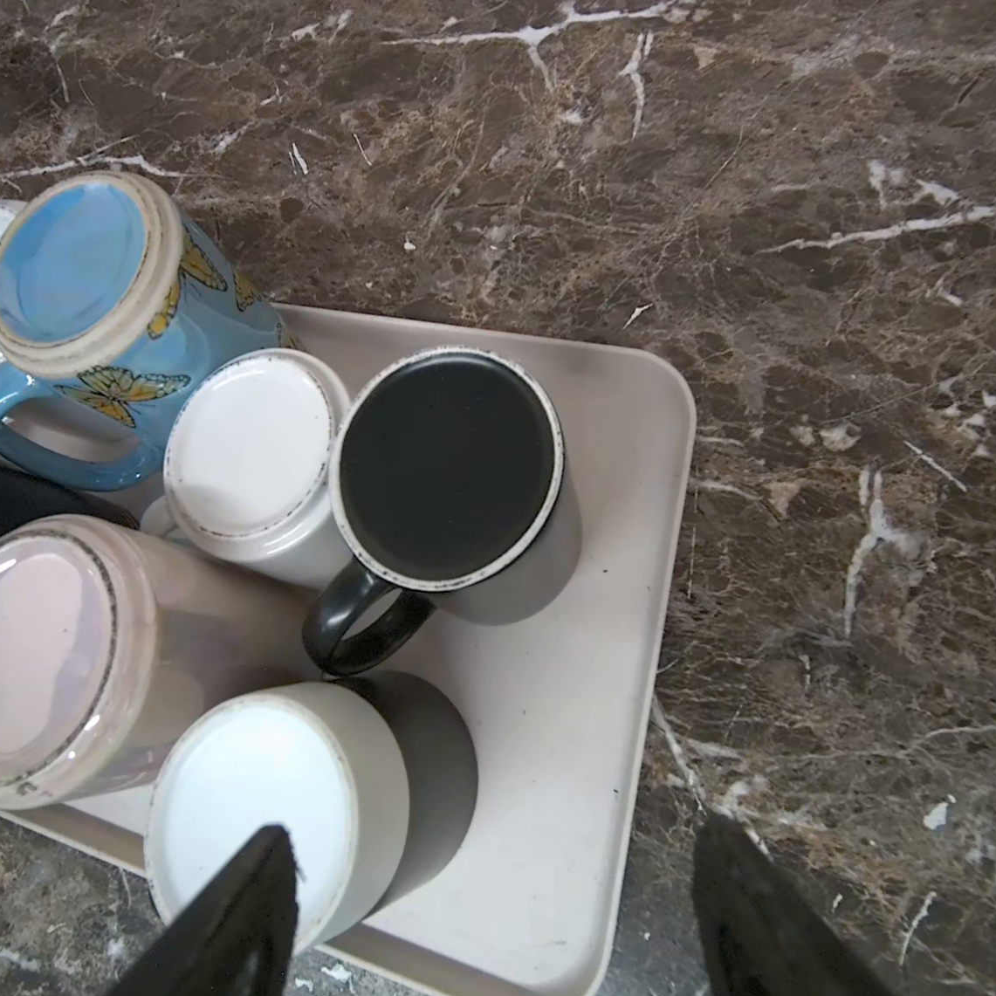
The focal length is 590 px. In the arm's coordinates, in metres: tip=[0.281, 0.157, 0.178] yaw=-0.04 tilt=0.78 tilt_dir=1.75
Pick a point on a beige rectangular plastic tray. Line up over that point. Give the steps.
Beige rectangular plastic tray: pixel (566, 771)
Going straight down, the gripper lands at: (570, 762)
Gap right in the image ≈ -0.002 m
Gap up in the image ≈ -0.003 m
Image right, in the arm's axes = (cos(yaw), sin(yaw)) = (cos(-0.04), sin(-0.04)) = (0.999, -0.040)
Image up, in the arm's axes = (-sin(yaw), cos(yaw)) = (0.040, 0.999)
Move = gap right * image right + gap up * image up = -0.002 * (0.999, -0.040) + (-0.003) * (0.040, 0.999) = (-0.002, -0.003) m
Goal = tip + move = (0.281, 0.157) + (-0.002, -0.003) = (0.279, 0.154) m
Distance to move = sqrt((-0.002)^2 + (-0.003)^2) = 0.004 m
Already lined up (within 0.02 m)? 0.004 < 0.02, so yes
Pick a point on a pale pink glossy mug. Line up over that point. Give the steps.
Pale pink glossy mug: pixel (18, 653)
Going straight down, the gripper lands at: (570, 762)
Gap right in the image ≈ -0.159 m
Gap up in the image ≈ 0.037 m
Image right, in the arm's axes = (cos(yaw), sin(yaw)) = (cos(-0.04), sin(-0.04)) = (0.999, -0.040)
Image up, in the arm's axes = (-sin(yaw), cos(yaw)) = (0.040, 0.999)
Move = gap right * image right + gap up * image up = -0.159 * (0.999, -0.040) + 0.037 * (0.040, 0.999) = (-0.157, 0.043) m
Goal = tip + move = (0.281, 0.157) + (-0.157, 0.043) = (0.124, 0.200) m
Distance to move = sqrt((-0.157)^2 + 0.043^2) = 0.163 m
Already lined up (within 0.02 m)? 0.163 >= 0.02, so no
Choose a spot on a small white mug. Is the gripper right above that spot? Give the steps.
Small white mug: pixel (250, 443)
Going straight down, the gripper lands at: (570, 762)
Gap right in the image ≈ -0.112 m
Gap up in the image ≈ 0.113 m
Image right, in the arm's axes = (cos(yaw), sin(yaw)) = (cos(-0.04), sin(-0.04)) = (0.999, -0.040)
Image up, in the arm's axes = (-sin(yaw), cos(yaw)) = (0.040, 0.999)
Move = gap right * image right + gap up * image up = -0.112 * (0.999, -0.040) + 0.113 * (0.040, 0.999) = (-0.107, 0.117) m
Goal = tip + move = (0.281, 0.157) + (-0.107, 0.117) = (0.174, 0.274) m
Distance to move = sqrt((-0.107)^2 + 0.117^2) = 0.159 m
Lined up (within 0.02 m)? 0.159 >= 0.02, so no
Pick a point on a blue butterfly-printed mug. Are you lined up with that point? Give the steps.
Blue butterfly-printed mug: pixel (77, 271)
Going straight down, the gripper lands at: (570, 762)
Gap right in the image ≈ -0.167 m
Gap up in the image ≈ 0.166 m
Image right, in the arm's axes = (cos(yaw), sin(yaw)) = (cos(-0.04), sin(-0.04)) = (0.999, -0.040)
Image up, in the arm's axes = (-sin(yaw), cos(yaw)) = (0.040, 0.999)
Move = gap right * image right + gap up * image up = -0.167 * (0.999, -0.040) + 0.166 * (0.040, 0.999) = (-0.160, 0.173) m
Goal = tip + move = (0.281, 0.157) + (-0.160, 0.173) = (0.121, 0.330) m
Distance to move = sqrt((-0.160)^2 + 0.173^2) = 0.236 m
Lined up (within 0.02 m)? 0.236 >= 0.02, so no
